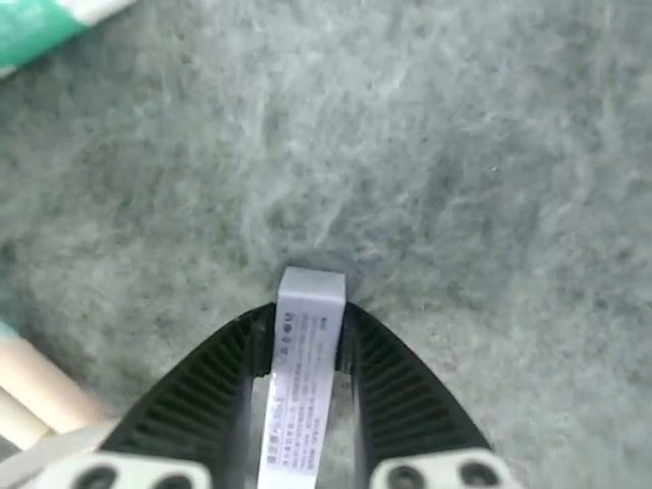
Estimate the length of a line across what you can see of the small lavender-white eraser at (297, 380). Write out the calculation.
Actual span: about 1.6 cm
Endpoints: (271, 377), (331, 385)
Span in the image = sqrt((331 - 271)^2 + (385 - 377)^2) = 61 px
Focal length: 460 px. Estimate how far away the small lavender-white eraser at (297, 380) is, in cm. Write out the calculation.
Depth = focal length * actual span / span in the image = 460 * 1.6 / 61 = 12.1 cm
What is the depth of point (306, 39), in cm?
10.3
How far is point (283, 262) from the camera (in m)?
0.122
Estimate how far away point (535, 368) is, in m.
0.132
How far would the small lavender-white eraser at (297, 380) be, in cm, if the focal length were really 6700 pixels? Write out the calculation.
Depth = focal length * actual span / span in the image = 6700 * 1.6 / 61 = 175.7 cm
